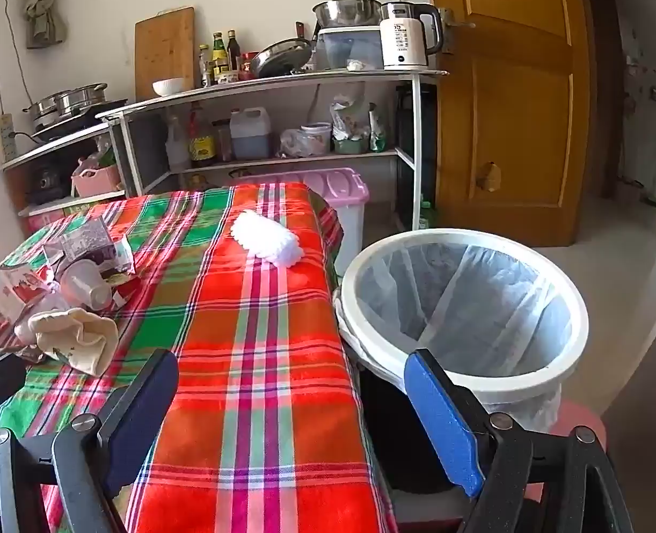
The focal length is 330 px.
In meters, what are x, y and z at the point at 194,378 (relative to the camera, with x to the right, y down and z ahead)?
(-0.091, 0.078, 0.207)

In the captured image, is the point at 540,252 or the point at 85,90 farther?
the point at 540,252

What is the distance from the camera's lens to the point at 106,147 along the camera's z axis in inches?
38.51

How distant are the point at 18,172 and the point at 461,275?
1.690 metres

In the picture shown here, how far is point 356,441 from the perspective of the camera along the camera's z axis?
0.171 meters

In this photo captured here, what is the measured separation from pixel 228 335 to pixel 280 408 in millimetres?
82

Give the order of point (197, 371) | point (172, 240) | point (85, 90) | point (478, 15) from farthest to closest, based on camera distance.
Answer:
point (85, 90), point (478, 15), point (172, 240), point (197, 371)

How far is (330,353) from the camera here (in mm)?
228

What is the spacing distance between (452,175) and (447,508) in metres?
1.128

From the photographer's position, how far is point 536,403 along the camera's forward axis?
201mm

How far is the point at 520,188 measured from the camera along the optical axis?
118.7 centimetres

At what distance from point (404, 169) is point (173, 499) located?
4.484ft

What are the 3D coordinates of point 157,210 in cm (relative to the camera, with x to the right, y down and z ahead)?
(-28.3, -9.5, 49.4)

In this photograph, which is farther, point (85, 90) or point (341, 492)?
point (85, 90)

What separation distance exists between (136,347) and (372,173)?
4.420ft

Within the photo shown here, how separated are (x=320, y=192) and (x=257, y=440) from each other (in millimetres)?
967

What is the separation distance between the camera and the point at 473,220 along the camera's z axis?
1262 millimetres

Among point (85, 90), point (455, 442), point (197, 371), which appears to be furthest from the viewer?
point (85, 90)

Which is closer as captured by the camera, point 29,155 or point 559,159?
point 29,155

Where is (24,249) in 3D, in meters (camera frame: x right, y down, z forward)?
(-0.566, -0.034, 0.427)

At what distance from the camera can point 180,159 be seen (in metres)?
1.241

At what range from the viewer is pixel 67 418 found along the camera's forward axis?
0.163m

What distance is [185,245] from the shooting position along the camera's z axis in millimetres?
384
